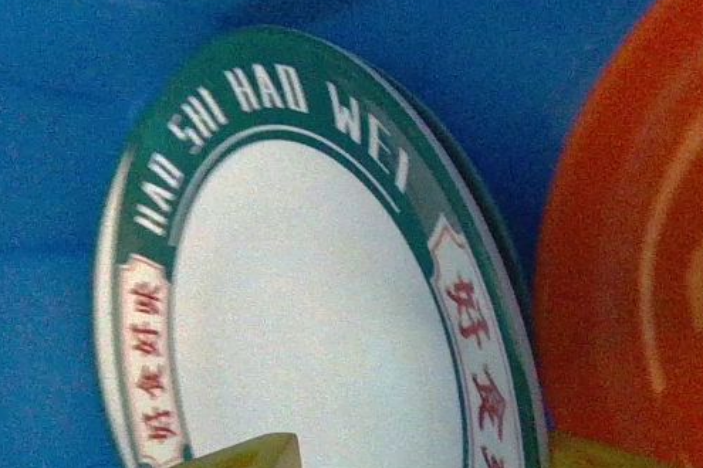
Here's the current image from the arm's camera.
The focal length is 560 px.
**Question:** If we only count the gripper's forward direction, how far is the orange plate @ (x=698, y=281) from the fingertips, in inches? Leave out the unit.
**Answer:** 0.9

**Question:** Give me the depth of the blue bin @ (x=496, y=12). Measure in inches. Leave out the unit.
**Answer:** 5.2

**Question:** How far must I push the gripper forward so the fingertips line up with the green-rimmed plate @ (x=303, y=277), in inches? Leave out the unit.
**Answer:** 2.8

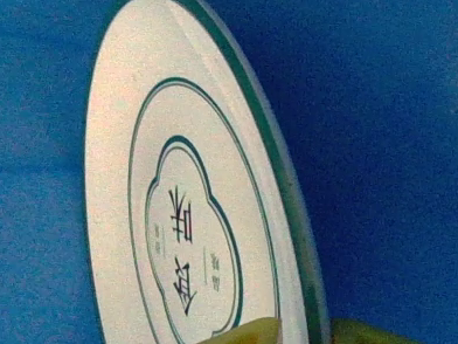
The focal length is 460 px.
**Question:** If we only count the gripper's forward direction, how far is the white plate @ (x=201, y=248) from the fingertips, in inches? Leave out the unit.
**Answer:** 2.1

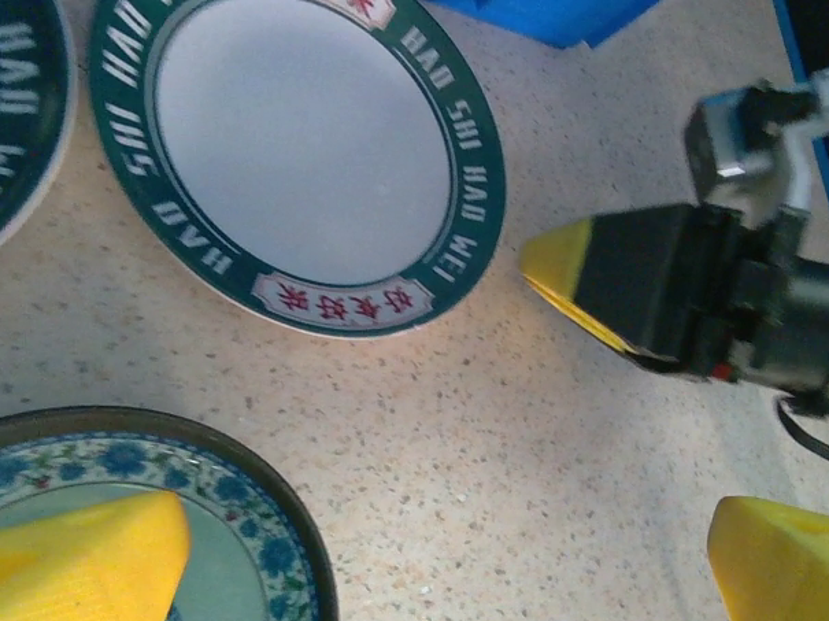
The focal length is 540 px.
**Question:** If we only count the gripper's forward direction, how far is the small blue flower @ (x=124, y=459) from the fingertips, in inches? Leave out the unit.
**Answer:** 2.3

